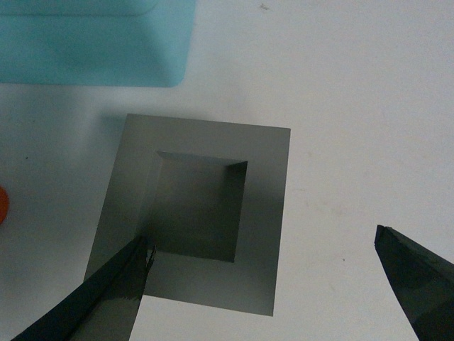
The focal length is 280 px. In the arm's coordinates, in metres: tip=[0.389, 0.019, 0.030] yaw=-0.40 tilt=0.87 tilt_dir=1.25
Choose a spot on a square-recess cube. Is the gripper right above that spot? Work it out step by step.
Square-recess cube: pixel (267, 212)
Where the gripper would land: (250, 245)
Error right in the image ≈ 0.008 m
Error up in the image ≈ 0.014 m
Image right, in the arm's axes = (cos(yaw), sin(yaw)) = (cos(-0.40), sin(-0.40)) = (0.921, -0.389)
Image up, in the arm's axes = (-sin(yaw), cos(yaw)) = (0.389, 0.921)
Move = error right × image right + error up × image up = 0.008 × (0.921, -0.389) + 0.014 × (0.389, 0.921) = (0.013, 0.010) m
Goal = tip + move = (0.389, 0.019) + (0.013, 0.010) = (0.402, 0.029) m
Distance to move = √(0.013² + 0.010²) = 0.016 m
Lined up (within 0.02 m)? 0.016 < 0.02, so yes
